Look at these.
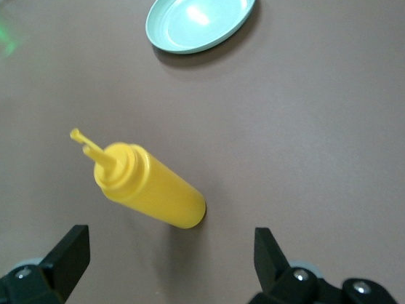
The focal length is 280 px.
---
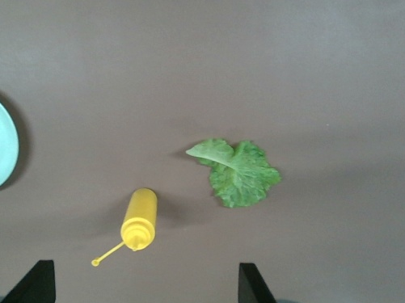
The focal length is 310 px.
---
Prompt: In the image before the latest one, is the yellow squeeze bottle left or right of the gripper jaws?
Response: left

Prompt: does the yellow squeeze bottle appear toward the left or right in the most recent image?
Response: left

